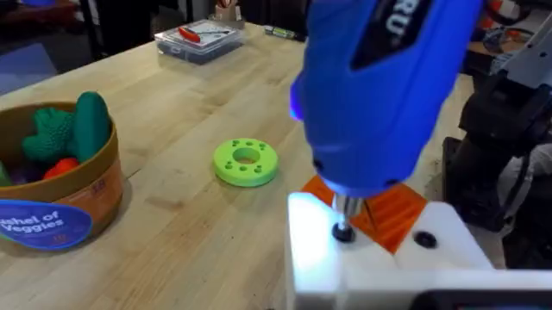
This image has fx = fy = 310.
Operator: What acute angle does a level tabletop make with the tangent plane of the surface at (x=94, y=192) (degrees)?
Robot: 85
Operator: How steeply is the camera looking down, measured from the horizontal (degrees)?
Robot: 37
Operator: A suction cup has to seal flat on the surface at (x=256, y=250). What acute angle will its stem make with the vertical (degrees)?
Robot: 0
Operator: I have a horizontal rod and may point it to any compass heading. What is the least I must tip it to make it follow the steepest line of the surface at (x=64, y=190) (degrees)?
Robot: 89
